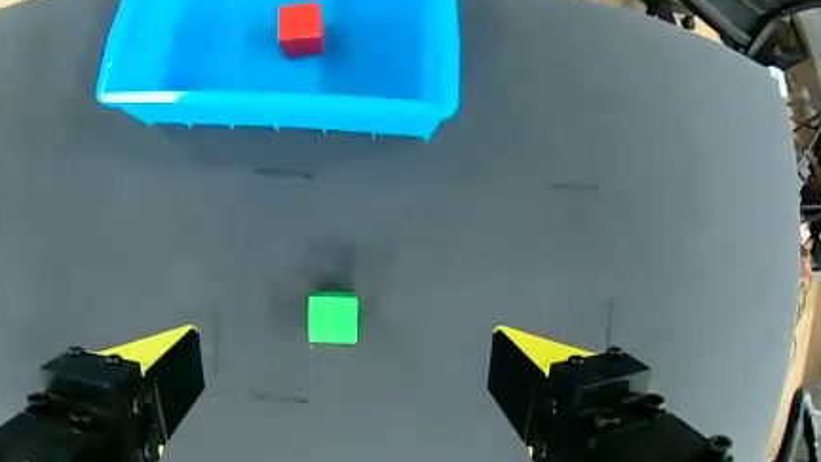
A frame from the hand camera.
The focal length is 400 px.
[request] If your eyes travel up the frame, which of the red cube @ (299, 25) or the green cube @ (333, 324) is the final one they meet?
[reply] The red cube
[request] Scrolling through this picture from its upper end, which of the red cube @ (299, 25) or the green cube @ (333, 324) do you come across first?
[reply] The red cube
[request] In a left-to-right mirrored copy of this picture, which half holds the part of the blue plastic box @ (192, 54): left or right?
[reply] Right
